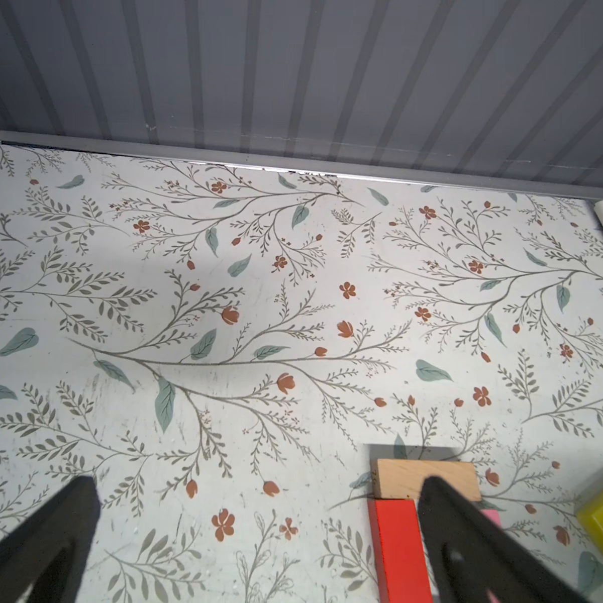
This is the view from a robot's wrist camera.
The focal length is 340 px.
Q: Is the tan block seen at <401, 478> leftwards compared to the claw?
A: No
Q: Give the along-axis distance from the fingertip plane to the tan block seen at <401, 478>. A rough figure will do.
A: 10 centimeters
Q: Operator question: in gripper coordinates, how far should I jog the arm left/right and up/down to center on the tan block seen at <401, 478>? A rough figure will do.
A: 10 centimeters right, 13 centimeters down
